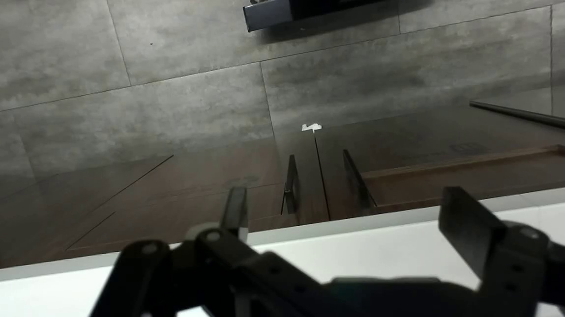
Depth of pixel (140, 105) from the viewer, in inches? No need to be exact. 53
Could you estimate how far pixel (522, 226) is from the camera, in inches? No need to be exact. 5
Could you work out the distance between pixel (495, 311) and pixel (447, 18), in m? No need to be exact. 1.32
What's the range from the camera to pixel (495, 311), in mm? 76
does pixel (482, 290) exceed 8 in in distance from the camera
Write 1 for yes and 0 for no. 0
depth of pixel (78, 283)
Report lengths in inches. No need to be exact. 18
